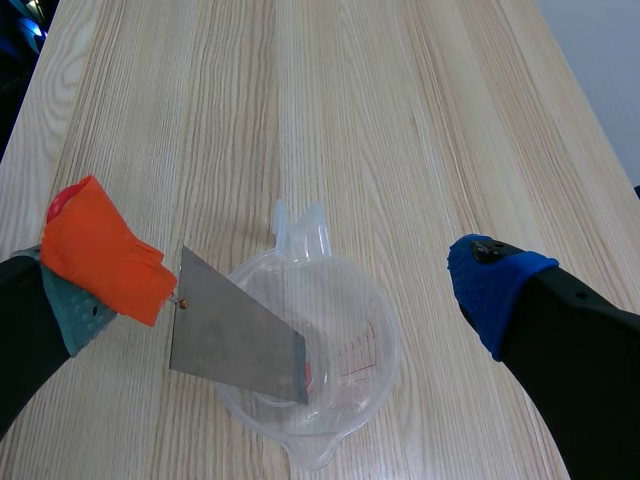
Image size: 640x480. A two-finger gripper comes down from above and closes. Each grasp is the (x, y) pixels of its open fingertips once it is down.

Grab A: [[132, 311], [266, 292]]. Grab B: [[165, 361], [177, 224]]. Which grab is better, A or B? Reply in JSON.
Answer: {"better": "A", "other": "finger_hits_object"}

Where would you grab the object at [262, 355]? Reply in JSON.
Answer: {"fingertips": [[113, 313], [285, 306]]}

